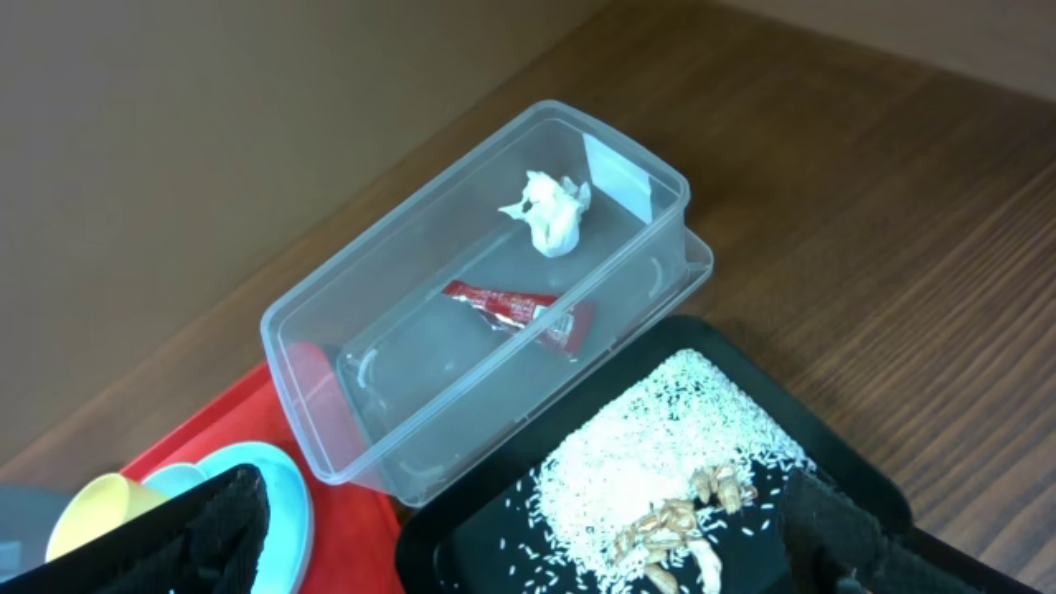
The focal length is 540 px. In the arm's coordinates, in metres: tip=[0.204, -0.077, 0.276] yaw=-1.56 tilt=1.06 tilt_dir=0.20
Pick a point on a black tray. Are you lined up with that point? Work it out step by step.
Black tray: at (452, 560)
Spot straight below the gripper: below the image
Gap right in the image ~ -0.151 m
Gap up in the image ~ 0.035 m
Image right, in the arm's axes = (cos(yaw), sin(yaw)) = (cos(-1.56), sin(-1.56)) = (0.011, -1.000)
Image up, in the arm's axes = (-sin(yaw), cos(yaw)) = (1.000, 0.011)
Move = gap right * image right + gap up * image up = -0.151 * (0.011, -1.000) + 0.035 * (1.000, 0.011) = (0.033, 0.151) m
New position = tip + move = (0.204, -0.077) + (0.033, 0.151) = (0.237, 0.074) m
Distance to move = sqrt(0.033**2 + 0.151**2) = 0.155 m
Lined up (within 0.02 m)? 0.155 >= 0.02, so no
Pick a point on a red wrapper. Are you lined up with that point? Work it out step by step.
Red wrapper: at (507, 307)
Spot straight below the gripper: below the image
Gap right in the image ~ -0.107 m
Gap up in the image ~ 0.226 m
Image right, in the arm's axes = (cos(yaw), sin(yaw)) = (cos(-1.56), sin(-1.56)) = (0.011, -1.000)
Image up, in the arm's axes = (-sin(yaw), cos(yaw)) = (1.000, 0.011)
Move = gap right * image right + gap up * image up = -0.107 * (0.011, -1.000) + 0.226 * (1.000, 0.011) = (0.225, 0.109) m
New position = tip + move = (0.204, -0.077) + (0.225, 0.109) = (0.429, 0.032) m
Distance to move = sqrt(0.225**2 + 0.109**2) = 0.250 m
Lined up (within 0.02 m)? 0.250 >= 0.02, so no
